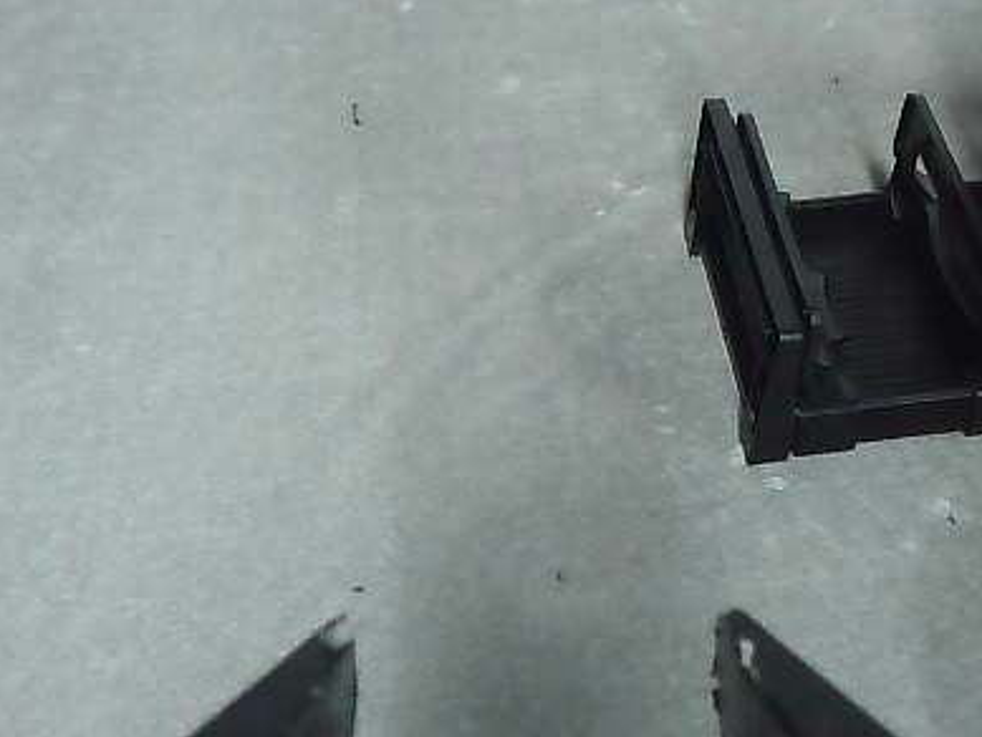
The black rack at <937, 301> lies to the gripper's right.
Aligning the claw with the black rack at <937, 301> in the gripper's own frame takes 16.1 centimetres right and 6.4 centimetres down.
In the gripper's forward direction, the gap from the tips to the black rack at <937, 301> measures 34.4 centimetres.
